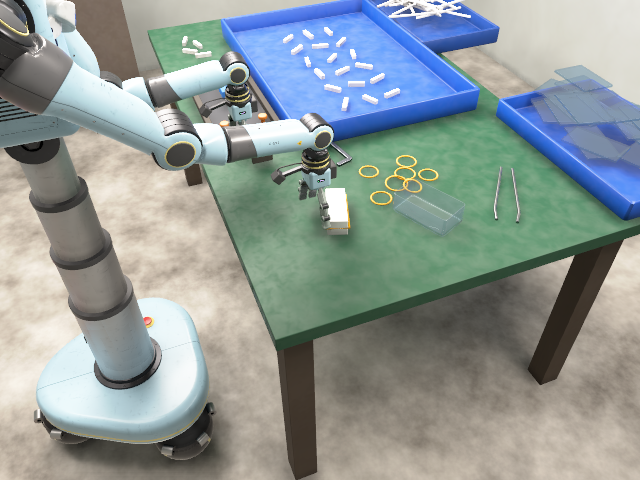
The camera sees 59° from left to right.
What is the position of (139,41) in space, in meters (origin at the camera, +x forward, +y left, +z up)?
(3.545, 1.141, 1.254)

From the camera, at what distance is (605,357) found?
1987 millimetres

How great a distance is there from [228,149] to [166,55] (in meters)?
1.22

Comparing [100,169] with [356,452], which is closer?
[356,452]

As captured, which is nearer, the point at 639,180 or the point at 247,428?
the point at 639,180

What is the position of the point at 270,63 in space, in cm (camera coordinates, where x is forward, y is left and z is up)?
(204.1, 18.0, 64.2)

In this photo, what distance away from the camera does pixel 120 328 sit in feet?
4.86

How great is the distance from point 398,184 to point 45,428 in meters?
1.37

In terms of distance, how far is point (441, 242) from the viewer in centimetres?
135.1

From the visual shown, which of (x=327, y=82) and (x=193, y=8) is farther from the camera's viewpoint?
(x=193, y=8)

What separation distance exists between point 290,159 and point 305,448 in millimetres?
817

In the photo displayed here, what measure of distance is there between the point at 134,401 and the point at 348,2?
1754mm

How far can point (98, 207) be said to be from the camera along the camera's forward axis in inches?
103.81

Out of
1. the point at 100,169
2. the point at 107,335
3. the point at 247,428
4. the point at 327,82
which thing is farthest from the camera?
the point at 100,169

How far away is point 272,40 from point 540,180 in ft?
3.93

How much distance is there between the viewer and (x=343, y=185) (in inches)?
59.92

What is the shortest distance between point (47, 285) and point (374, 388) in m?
1.38

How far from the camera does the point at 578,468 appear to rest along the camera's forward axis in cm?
169.4

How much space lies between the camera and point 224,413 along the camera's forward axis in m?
1.84

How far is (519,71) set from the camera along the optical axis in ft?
11.58

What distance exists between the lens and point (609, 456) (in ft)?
5.64

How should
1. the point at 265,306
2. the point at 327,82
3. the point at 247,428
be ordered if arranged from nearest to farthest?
the point at 265,306
the point at 247,428
the point at 327,82

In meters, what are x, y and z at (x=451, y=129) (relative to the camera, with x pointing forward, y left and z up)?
(1.724, -0.404, 0.340)
